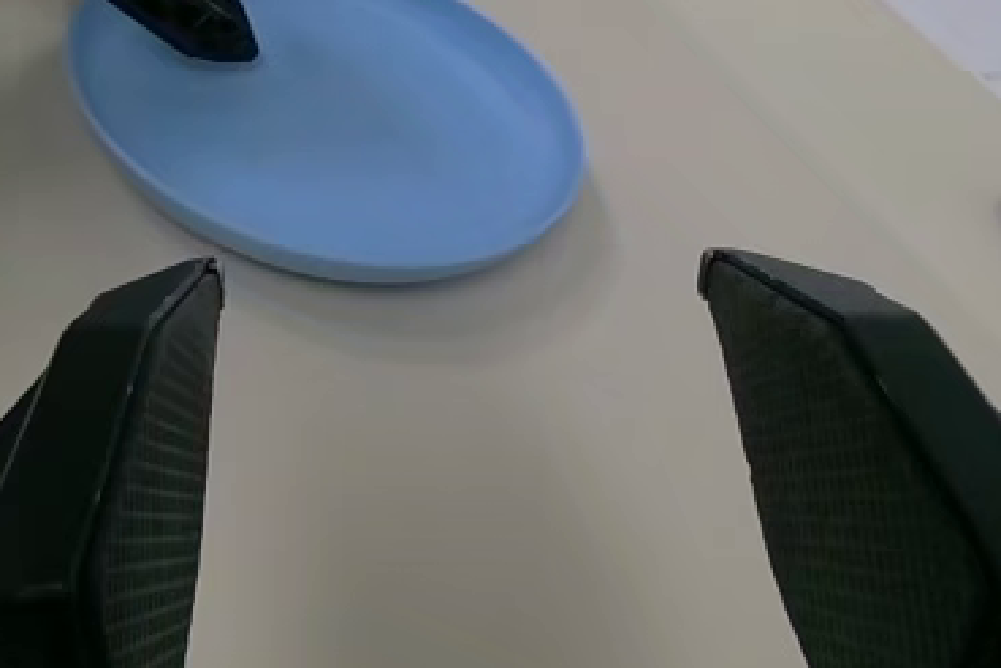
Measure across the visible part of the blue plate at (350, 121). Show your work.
Physical size ≈ 18.0 cm
Endpoints: (70, 42), (576, 186)
Apparent size = √((576 − 70)² + (186 − 42)²) = 526 px
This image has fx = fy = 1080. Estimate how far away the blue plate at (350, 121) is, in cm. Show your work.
Depth = focal length × physical size ÷ apparent size = 1080 × 18.0 ÷ 526 = 37.0 cm
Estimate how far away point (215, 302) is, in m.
0.10
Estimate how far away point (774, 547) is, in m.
0.09
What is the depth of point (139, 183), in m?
0.32
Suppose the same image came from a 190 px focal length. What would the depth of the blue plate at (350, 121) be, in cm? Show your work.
Depth = focal length × physical size ÷ apparent size = 190 × 18.0 ÷ 526 = 6.5 cm
